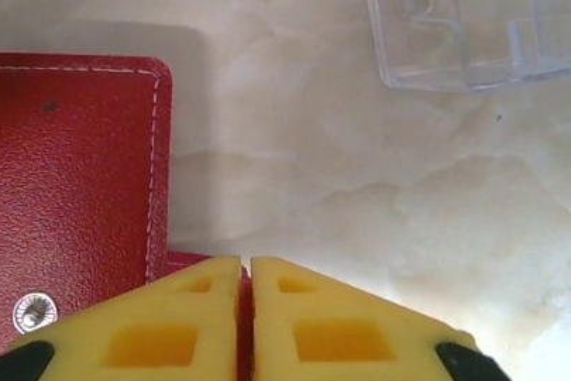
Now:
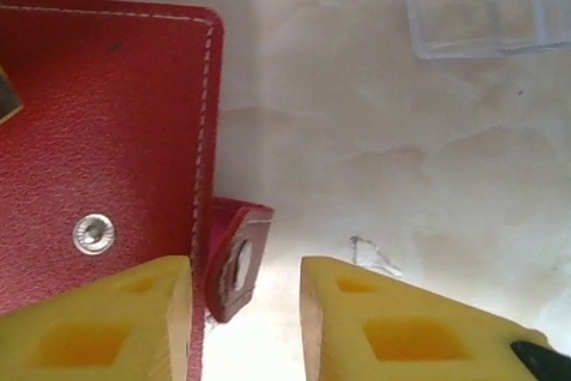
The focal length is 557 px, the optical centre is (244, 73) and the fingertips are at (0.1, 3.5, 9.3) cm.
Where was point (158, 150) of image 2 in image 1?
[104, 218]
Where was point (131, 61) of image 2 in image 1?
[70, 121]
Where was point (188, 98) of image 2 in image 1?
[134, 158]
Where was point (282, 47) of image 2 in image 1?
[238, 84]
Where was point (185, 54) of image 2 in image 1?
[129, 110]
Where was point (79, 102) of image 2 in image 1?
[13, 169]
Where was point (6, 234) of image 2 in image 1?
out of view
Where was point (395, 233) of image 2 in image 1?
[371, 274]
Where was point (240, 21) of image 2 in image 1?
[189, 62]
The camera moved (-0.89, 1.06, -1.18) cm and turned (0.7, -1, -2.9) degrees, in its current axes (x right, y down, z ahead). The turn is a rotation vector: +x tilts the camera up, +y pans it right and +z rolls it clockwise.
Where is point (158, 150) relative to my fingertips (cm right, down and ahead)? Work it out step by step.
Same point in image 1: (104, 218)
Lens distortion: small
Corrected for the turn = (104, 218) rotated by (-0.7, 1, 2.9) degrees = (107, 218)
Parallax in y = 218 − 150 = 68 px
Pixels from centre = 218 − 73 = 145 px
Depth = (focal length × move down − pixels from centre × move ahead) / parallax = (557 × 1.06 − 145 × (-1.18)) / 68 = (590.42 − (-171.1)) / 68 = 761.52 / 68 = 11.2 cm
Right of the camera = (x − centre x) × depth / focal length = (158 − 244) × 11.2 / 557 = -1.7 cm
Down from the camera = (y − centre y) × depth / focal length = (150 − 73) × 11.2 / 557 = 1.5 cm
From the fingertips = (right, down, depth) − fingertips = (-1.7, 1.5, 11.2) − (0.1, 3.5, 9.3) = (-1.8, -2.0, 1.9) cm
Is that point where the fingertips would close? no
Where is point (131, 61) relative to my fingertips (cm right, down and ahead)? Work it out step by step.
Same point in image 1: (70, 121)
Lens distortion: small
Corrected for the turn = (70, 121) rotated by (-0.7, 1, 2.9) degrees = (78, 119)
Parallax in y = 119 − 61 = 58 px
Pixels from centre = 119 − 73 = 46 px
Depth = (focal length × move down − pixels from centre × move ahead) / parallax = (557 × 1.06 − 46 × (-1.18)) / 58 = (590.42 − (-54.28)) / 58 = 644.7 / 58 = 11.1 cm
Right of the camera = (x − centre x) × depth / focal length = (131 − 244) × 11.1 / 557 = -2.3 cm
Down from the camera = (y − centre y) × depth / focal length = (61 − 73) × 11.1 / 557 = -0.2 cm
From the fingertips = (right, down, depth) − fingertips = (-2.3, -0.2, 11.1) − (0.1, 3.5, 9.3) = (-2.4, -3.7, 1.8) cm
Is that point where the fingertips would close? no
